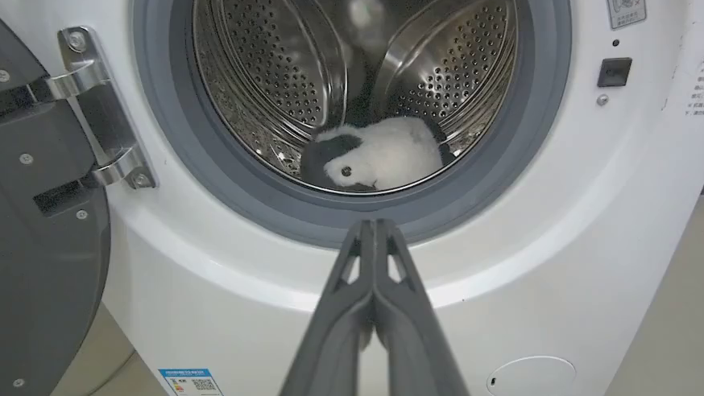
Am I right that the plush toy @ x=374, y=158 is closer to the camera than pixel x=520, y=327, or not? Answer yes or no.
no
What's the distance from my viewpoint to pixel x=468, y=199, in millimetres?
369
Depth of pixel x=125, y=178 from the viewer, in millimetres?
379
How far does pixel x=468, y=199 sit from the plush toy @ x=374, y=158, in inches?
7.9
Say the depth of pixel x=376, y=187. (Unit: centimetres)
53.8
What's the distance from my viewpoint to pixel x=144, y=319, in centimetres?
47.0
